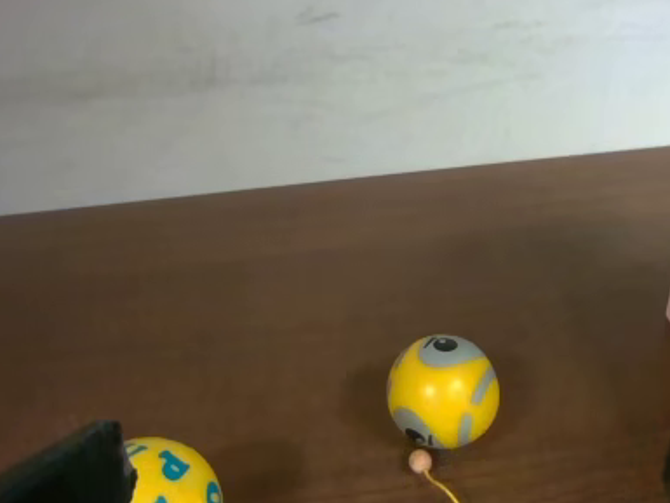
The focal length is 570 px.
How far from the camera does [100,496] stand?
0.302 feet

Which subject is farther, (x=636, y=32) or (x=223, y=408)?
(x=636, y=32)

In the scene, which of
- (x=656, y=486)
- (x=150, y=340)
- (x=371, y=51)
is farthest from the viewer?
(x=371, y=51)

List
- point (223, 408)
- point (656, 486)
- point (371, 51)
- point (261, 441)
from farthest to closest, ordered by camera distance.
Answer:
point (371, 51), point (223, 408), point (261, 441), point (656, 486)

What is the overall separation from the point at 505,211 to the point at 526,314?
0.511 ft

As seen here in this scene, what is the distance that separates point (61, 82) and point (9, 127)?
7.9cm

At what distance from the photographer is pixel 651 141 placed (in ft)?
1.92

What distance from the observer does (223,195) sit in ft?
2.09

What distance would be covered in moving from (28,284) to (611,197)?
0.53m

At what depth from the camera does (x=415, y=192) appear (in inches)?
22.64

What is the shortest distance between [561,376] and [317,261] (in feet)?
0.75

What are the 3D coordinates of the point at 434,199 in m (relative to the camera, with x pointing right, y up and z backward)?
(0.099, 0.052, -0.552)

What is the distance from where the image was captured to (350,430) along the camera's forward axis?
318mm

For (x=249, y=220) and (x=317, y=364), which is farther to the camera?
(x=249, y=220)

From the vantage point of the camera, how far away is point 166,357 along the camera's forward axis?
1.322 feet

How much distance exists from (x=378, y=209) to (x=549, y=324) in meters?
0.23

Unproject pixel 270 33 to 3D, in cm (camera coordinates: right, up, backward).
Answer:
(-6.1, 21.1, -55.6)

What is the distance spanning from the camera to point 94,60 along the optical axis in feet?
1.90

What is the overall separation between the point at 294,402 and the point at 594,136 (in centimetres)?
44.7

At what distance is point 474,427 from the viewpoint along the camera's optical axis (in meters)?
0.27

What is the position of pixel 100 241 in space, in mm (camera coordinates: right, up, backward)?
(-226, 10, -580)

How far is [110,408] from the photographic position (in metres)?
0.37

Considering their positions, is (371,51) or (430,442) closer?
(430,442)
